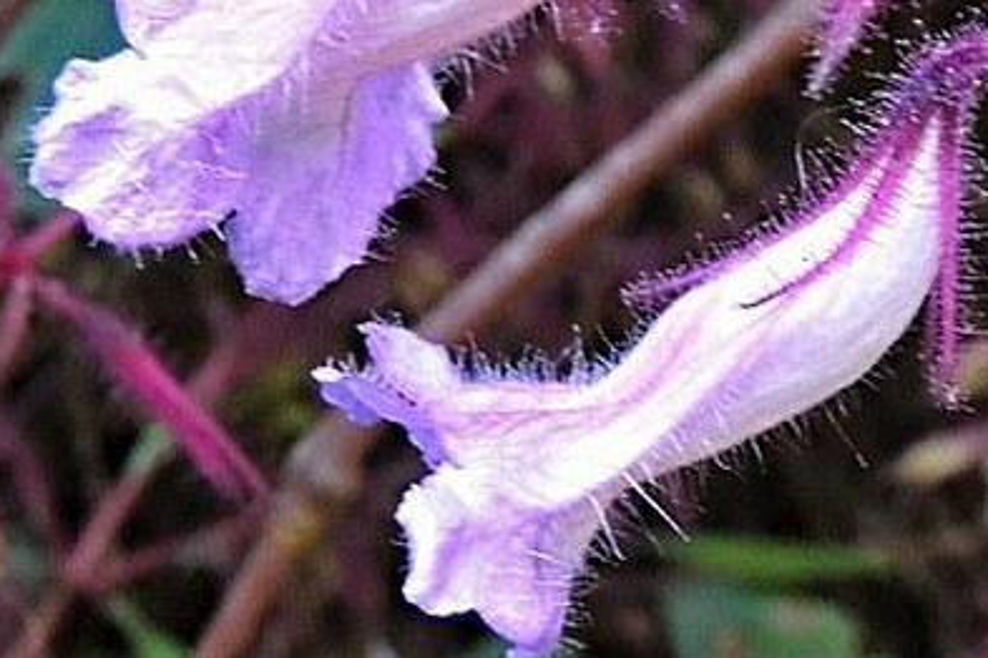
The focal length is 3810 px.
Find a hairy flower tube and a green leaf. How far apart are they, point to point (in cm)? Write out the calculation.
Hairy flower tube: at (657, 388), depth ≈ 14.8 cm
Green leaf: at (775, 558), depth ≈ 27.2 cm
Offset across the image ≈ 2.3 cm
Depth offset = 27.2 - 14.8 = 12.4 cm
Straight-line distance = sqrt(offset across the image^2 + depth offset^2) = sqrt(2.3^2 + 12.4^2) = 12.6 cm
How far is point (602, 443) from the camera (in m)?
0.147
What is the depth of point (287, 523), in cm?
22.6
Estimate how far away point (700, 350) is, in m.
0.149
